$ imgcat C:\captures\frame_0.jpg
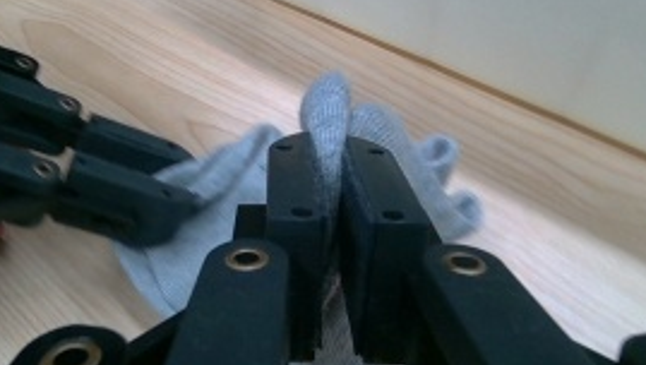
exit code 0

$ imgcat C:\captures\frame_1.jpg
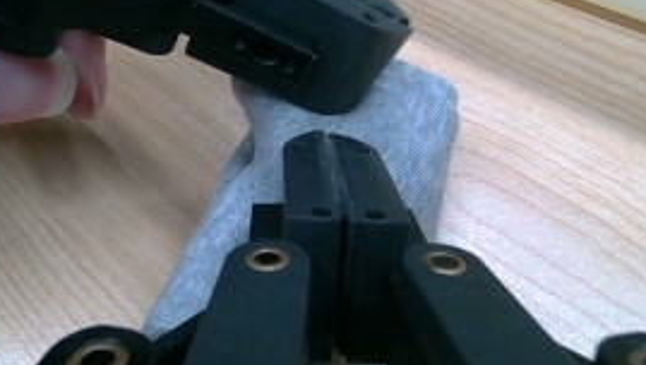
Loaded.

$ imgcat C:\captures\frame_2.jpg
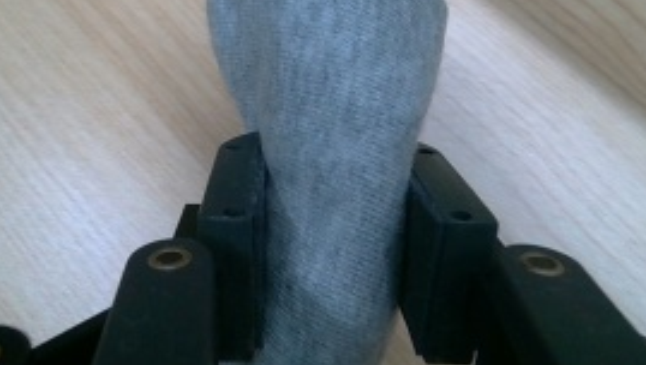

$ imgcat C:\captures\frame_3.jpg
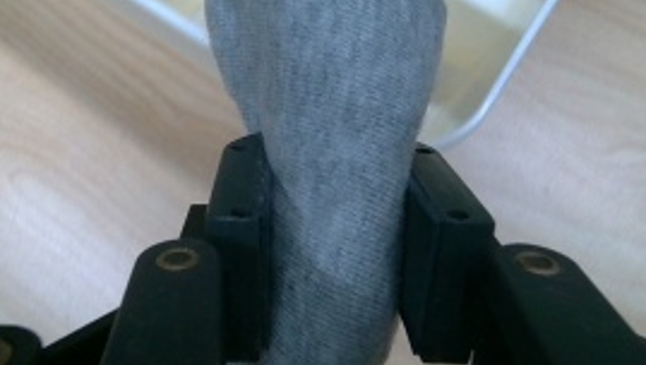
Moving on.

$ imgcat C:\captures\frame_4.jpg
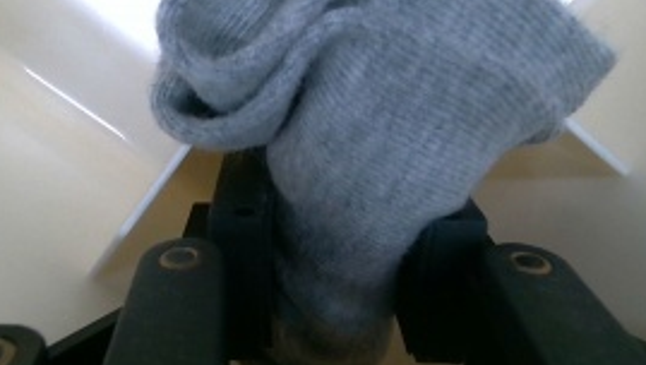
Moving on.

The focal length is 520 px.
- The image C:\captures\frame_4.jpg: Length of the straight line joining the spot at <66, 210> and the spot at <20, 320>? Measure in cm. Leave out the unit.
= 4.0
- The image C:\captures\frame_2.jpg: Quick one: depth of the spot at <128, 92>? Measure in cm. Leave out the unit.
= 14.2
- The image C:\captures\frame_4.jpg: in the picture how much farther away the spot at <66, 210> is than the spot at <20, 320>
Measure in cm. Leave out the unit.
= 3.6
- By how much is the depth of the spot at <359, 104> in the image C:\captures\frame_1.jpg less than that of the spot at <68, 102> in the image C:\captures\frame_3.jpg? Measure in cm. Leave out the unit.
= 11.7
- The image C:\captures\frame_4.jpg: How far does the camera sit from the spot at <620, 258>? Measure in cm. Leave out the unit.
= 7.7
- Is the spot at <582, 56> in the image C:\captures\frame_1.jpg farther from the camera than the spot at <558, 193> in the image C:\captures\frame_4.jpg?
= yep
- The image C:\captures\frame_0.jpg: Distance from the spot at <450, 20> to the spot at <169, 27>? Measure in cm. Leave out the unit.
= 13.5
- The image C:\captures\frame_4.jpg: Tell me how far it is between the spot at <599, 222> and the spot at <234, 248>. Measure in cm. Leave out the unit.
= 5.6
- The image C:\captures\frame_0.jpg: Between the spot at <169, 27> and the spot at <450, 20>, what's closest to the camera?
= spot at <450, 20>
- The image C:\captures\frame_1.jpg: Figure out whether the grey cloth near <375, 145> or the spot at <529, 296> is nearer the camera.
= grey cloth near <375, 145>
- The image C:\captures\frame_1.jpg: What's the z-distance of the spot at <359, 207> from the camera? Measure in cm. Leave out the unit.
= 7.5
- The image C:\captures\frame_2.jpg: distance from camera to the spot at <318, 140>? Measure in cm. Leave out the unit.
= 8.0
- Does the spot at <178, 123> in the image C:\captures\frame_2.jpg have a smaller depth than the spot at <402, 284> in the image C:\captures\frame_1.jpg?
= nope
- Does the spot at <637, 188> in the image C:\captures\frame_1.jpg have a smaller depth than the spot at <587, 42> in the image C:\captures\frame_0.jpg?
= yep
